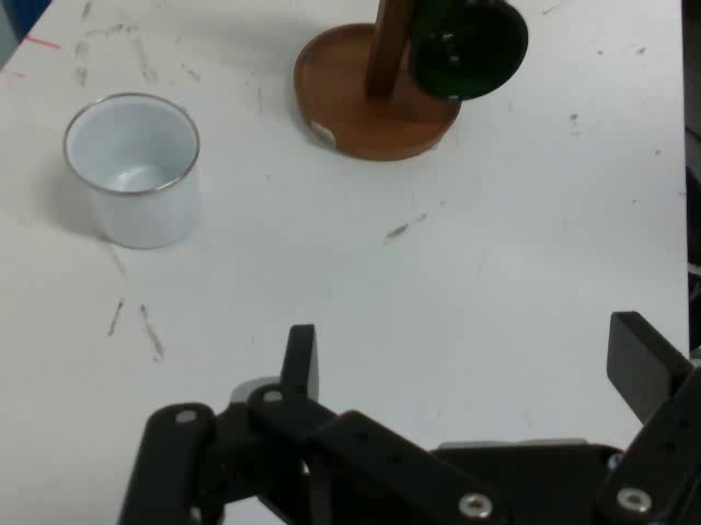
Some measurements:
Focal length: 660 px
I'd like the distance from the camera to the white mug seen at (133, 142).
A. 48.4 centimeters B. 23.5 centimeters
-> A
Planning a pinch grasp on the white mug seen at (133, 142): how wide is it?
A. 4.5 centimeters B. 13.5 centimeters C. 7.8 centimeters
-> C
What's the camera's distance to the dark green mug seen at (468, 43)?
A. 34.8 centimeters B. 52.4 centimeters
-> B
